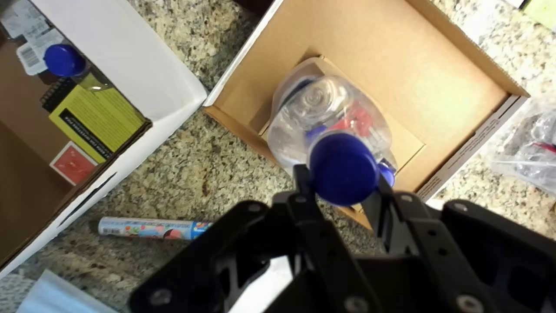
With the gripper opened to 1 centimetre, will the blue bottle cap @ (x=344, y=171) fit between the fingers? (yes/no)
No
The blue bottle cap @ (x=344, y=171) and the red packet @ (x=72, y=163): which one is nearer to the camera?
Measured from the camera, the closer of the blue bottle cap @ (x=344, y=171) and the red packet @ (x=72, y=163) is the blue bottle cap.
